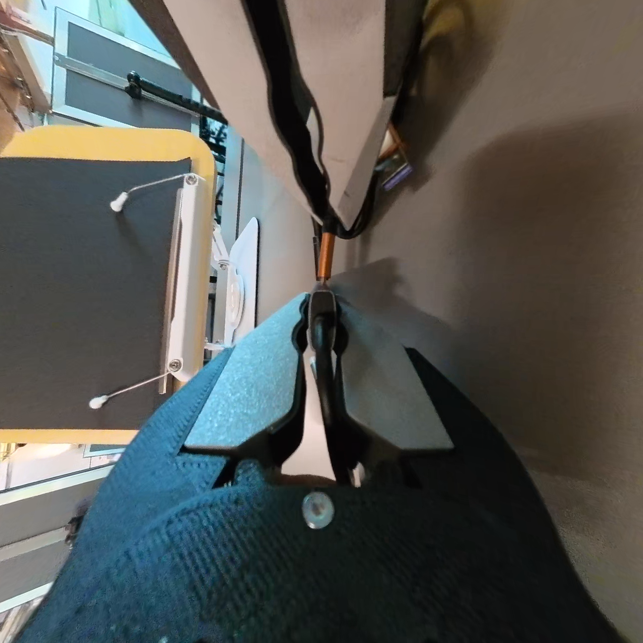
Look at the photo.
How far into the scene is the spot at pixel 414,70, counting from the camera? Answer in centimetres. Answer in JSON. -> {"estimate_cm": 14.8}
Is the spot at pixel 43,380 nearer than 10 cm to the camera or not? Answer in JSON. -> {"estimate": false}
Verify: the spot at pixel 229,294 has smaller depth from the camera than the spot at pixel 424,331. Answer in JSON. -> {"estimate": false}
